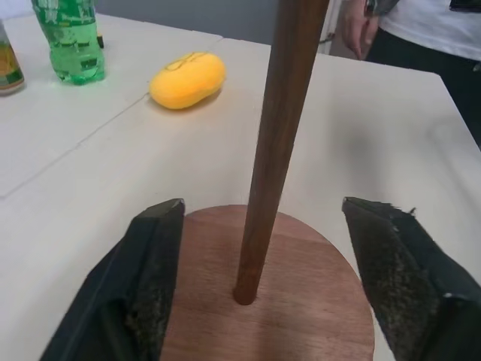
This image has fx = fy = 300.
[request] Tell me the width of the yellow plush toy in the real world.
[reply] Around 0.051m
